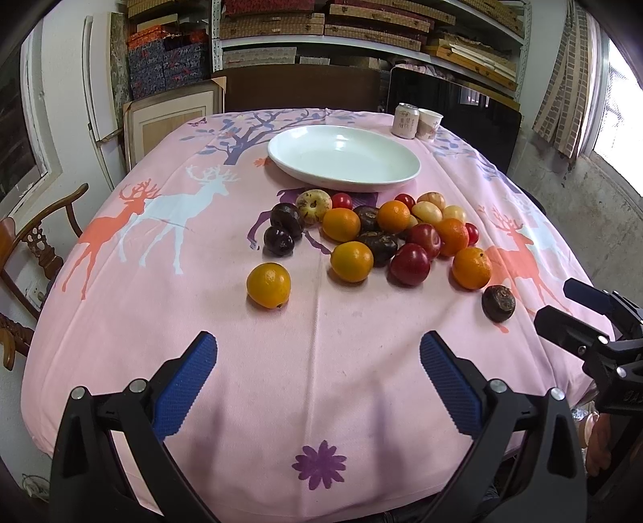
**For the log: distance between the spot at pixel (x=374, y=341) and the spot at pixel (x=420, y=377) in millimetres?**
approx. 49 millimetres

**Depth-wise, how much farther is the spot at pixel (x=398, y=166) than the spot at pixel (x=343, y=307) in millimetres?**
approx. 185 millimetres

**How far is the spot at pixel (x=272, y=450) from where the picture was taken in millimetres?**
approx. 125 millimetres

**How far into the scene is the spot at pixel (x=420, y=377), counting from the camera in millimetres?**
approx. 166 millimetres

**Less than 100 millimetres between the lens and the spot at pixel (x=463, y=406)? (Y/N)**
Y

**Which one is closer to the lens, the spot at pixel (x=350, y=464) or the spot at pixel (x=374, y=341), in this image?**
the spot at pixel (x=350, y=464)

